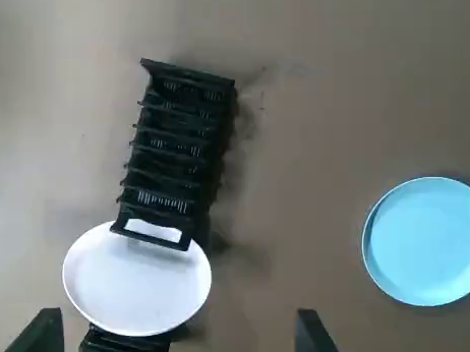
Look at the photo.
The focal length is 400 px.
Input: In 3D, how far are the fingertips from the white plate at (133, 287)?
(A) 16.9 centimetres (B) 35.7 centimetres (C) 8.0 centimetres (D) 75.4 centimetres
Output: (B) 35.7 centimetres
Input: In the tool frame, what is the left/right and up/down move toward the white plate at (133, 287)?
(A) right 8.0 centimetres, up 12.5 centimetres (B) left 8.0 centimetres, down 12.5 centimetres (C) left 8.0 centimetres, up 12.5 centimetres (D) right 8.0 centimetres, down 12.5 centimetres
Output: (B) left 8.0 centimetres, down 12.5 centimetres
